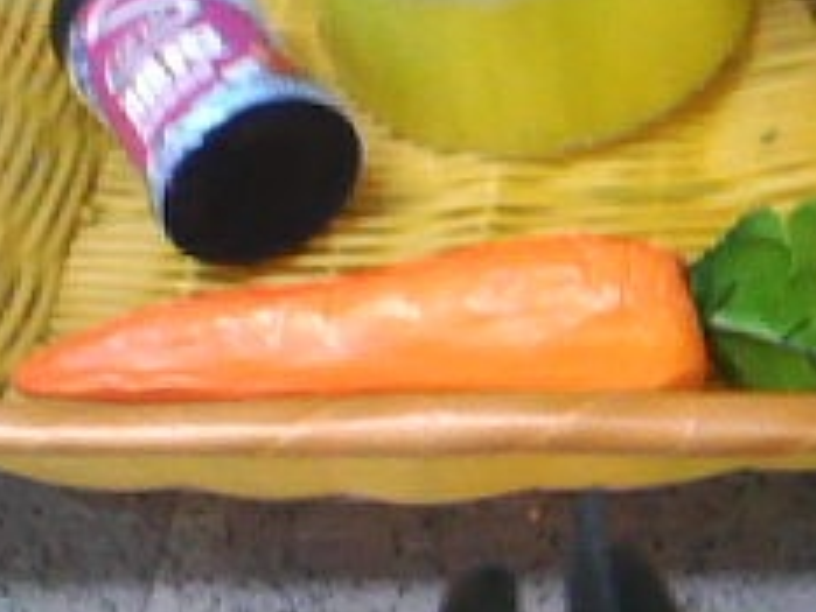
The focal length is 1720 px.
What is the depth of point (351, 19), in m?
0.398
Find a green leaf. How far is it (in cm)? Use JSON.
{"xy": [803, 312], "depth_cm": 33.1}
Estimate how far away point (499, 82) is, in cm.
39.2
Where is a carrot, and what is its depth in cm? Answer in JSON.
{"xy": [548, 312], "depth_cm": 33.3}
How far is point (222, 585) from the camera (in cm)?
34.8
